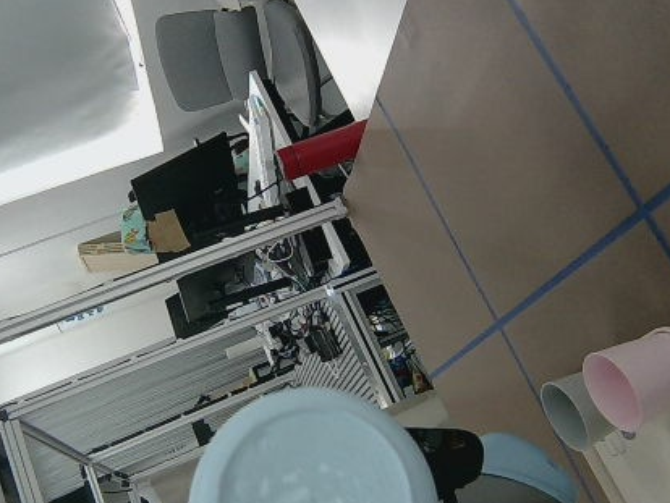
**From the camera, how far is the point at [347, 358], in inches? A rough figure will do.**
approximately 85 in

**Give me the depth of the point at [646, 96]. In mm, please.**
approximately 640 mm

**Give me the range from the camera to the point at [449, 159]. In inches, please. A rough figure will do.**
approximately 40 in

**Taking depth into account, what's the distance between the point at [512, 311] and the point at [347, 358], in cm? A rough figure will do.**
approximately 119 cm

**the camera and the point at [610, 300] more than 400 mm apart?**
yes

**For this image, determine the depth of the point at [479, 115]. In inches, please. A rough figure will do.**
approximately 36 in

